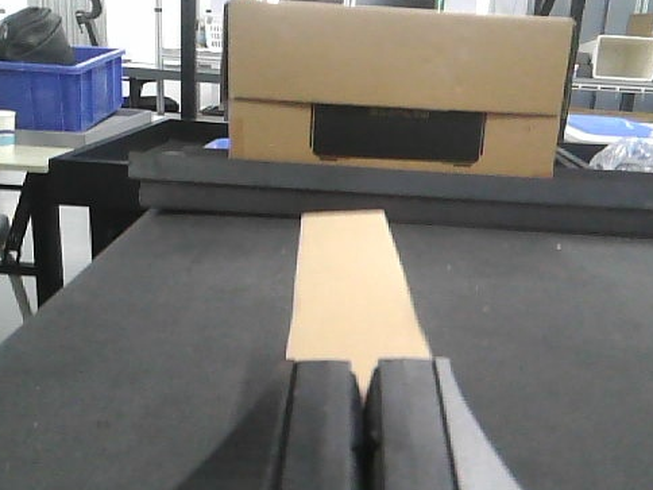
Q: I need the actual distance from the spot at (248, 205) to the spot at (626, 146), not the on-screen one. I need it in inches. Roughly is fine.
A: 49 inches
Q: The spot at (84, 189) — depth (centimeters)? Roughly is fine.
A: 141 centimeters
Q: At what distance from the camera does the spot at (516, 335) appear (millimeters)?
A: 625 millimeters
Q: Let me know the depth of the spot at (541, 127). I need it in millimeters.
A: 952 millimeters
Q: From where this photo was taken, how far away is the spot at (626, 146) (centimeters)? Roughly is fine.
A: 176 centimeters
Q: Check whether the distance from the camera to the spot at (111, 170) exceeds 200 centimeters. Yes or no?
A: no
